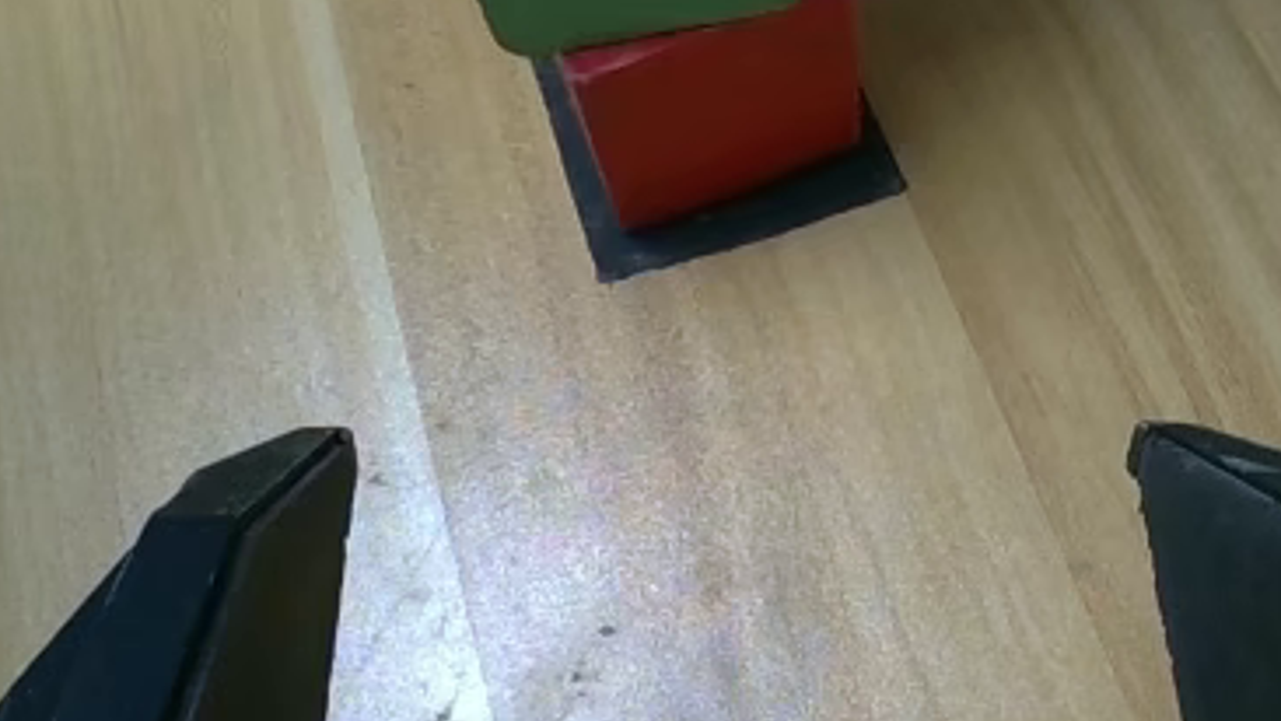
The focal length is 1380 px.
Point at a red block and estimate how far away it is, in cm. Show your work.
Location: (701, 117)
Edge pixels: (583, 121), (851, 2)
Span in the image = sqrt((851 - 583)^2 + (121 - 2)^2) = 293 px
True span: about 3.9 cm
Depth = focal length * true span / span in the image = 1380 * 3.9 / 293 = 18.4 cm
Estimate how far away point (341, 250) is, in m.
0.222
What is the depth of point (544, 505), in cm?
19.8
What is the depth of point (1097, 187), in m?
0.204
